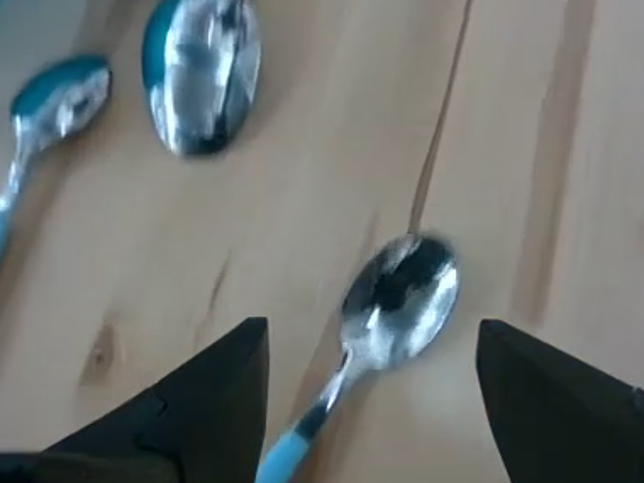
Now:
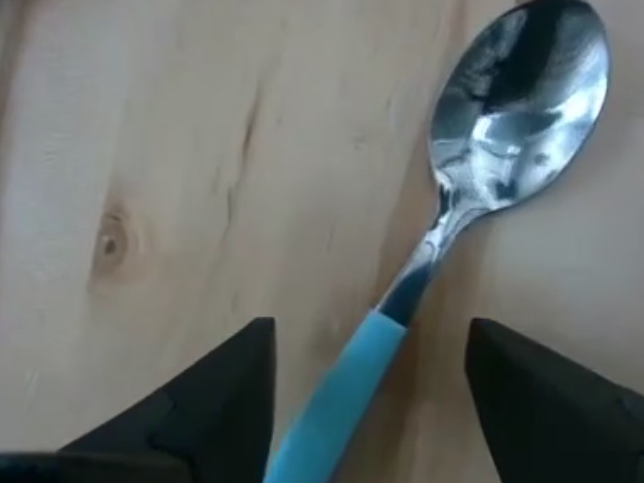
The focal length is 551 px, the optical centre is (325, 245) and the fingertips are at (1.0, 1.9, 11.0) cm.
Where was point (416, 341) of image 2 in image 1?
[317, 455]
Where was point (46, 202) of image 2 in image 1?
[54, 317]
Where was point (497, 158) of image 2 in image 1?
[382, 336]
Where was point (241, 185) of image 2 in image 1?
[207, 322]
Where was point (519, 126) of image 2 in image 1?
[398, 316]
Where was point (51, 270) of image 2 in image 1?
[49, 369]
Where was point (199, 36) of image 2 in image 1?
[189, 213]
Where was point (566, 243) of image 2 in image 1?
[422, 399]
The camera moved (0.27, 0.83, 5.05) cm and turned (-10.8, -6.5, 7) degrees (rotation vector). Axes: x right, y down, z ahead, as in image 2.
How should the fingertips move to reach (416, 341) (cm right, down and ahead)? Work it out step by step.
In image 1: (317, 455)
Lens distortion: small
With the camera's turn undone = (317, 455) rotated by (10.8, 6.5, -7) degrees = (397, 340)
Shift in x = 397 − 416 = -19 px
Pixels from centre = 397 − 325 = 72 px
Depth = (focal length × move right − pixels from centre × move ahead) / shift = (551 × 0.27 − 72 × 5.05) / (-19) = (148.77 − 363.6) / (-19) = -214.83 / (-19) = 11.3 cm
Right of the camera = (x − centre x) × depth / focal length = (416 − 325) × 11.3 / 551 = 1.9 cm
Down from the camera = (y − centre y) × depth / focal length = (341 − 245) × 11.3 / 551 = 2.0 cm
From the fingertips = (right, down, depth) − fingertips = (1.9, 2.0, 11.3) − (1.0, 1.9, 11.0) = (0.9, 0.1, 0.3) cm
Between the fingers? yes
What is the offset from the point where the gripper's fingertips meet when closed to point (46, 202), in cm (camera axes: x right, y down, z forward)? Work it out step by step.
In image 1: (54, 317)
Lens distortion: small
With the camera's turn undone = (54, 317) rotated by (10.8, 6.5, -7) degrees = (134, 239)
Shift in x = 134 − 46 = 88 px
Pixels from centre = 134 − 325 = -191 px
Depth = (focal length × move right − pixels from centre × move ahead) / shift = (551 × 0.27 − (-191) × 5.05) / 88 = (148.77 − (-964.55)) / 88 = 1113.32 / 88 = 12.7 cm
Right of the camera = (x − centre x) × depth / focal length = (46 − 325) × 12.7 / 551 = -6.4 cm
Down from the camera = (y − centre y) × depth / focal length = (202 − 245) × 12.7 / 551 = -1.0 cm
From the fingertips = (right, down, depth) − fingertips = (-6.4, -1.0, 12.7) − (1.0, 1.9, 11.0) = (-7.4, -2.9, 1.7) cm
Between the fingers? no
